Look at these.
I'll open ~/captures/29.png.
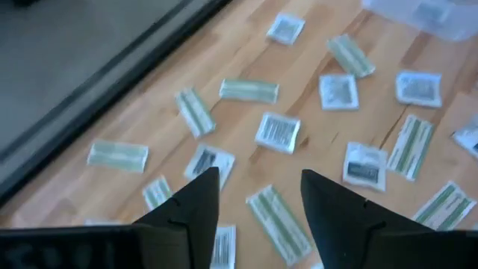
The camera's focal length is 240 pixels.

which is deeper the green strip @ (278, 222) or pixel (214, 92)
pixel (214, 92)
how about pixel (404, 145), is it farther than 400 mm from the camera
no
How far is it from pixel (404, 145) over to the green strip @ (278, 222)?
about 195 mm
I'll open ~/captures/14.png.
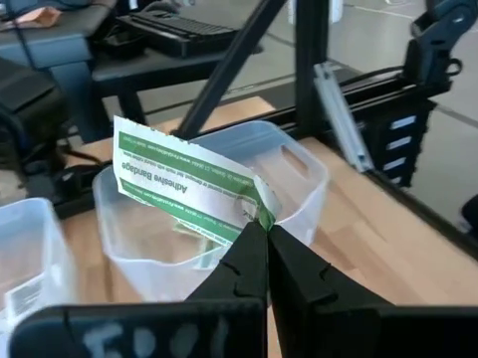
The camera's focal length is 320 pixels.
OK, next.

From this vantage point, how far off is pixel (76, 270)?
about 322 mm
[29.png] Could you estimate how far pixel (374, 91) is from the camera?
about 354 mm
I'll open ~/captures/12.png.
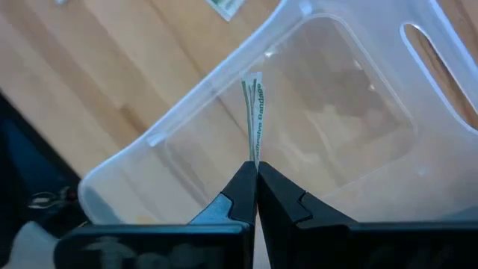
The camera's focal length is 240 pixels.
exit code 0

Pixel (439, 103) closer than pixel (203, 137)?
yes
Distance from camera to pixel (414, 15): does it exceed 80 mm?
yes
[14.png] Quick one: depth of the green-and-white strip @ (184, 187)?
about 119 mm
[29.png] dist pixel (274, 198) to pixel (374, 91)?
about 218 mm
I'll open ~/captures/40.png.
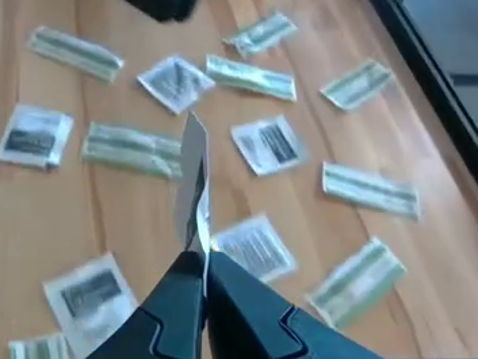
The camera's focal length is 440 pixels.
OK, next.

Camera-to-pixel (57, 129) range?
about 341 mm
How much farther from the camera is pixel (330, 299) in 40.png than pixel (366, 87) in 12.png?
171 mm
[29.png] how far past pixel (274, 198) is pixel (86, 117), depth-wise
about 66 mm
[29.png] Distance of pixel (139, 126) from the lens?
about 369 mm
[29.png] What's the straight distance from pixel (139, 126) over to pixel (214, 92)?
about 127 mm
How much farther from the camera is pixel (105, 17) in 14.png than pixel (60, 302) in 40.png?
463 mm
